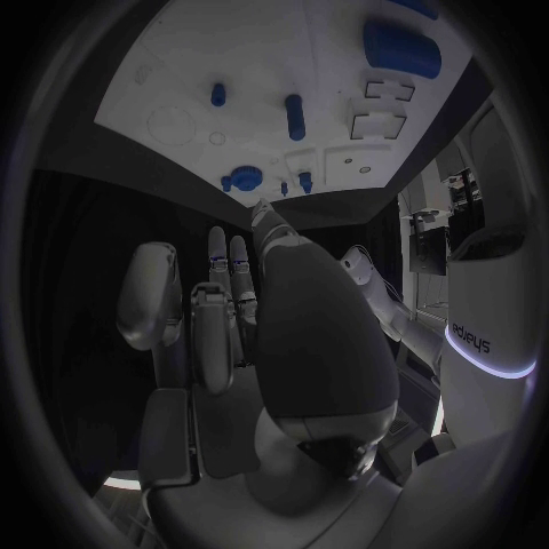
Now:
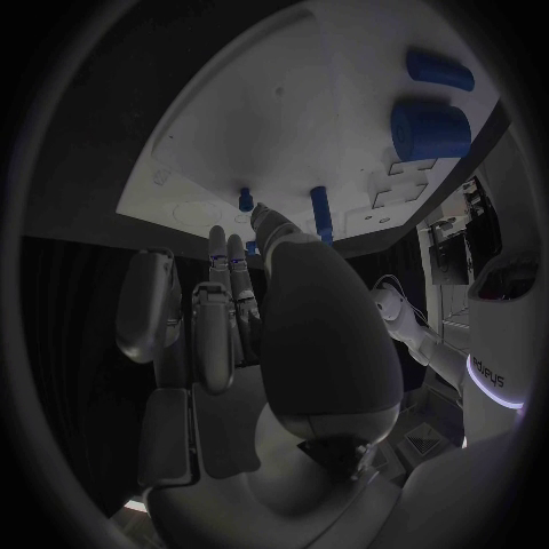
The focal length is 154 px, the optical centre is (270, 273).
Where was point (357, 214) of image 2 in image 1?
[337, 154]
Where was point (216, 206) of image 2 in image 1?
[191, 116]
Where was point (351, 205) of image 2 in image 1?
[330, 139]
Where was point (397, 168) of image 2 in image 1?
[374, 91]
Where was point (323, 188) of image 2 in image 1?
[298, 97]
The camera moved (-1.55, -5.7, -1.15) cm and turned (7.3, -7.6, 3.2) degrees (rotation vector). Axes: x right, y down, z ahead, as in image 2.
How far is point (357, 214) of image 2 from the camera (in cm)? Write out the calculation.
Match in image 1: (337, 154)
Lens distortion: too large to triangulate
Estimated depth ≈ 21.7 cm
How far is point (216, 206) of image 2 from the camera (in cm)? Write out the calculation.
Match in image 1: (191, 116)
Lens distortion: too large to triangulate
Estimated depth ≈ 16.5 cm
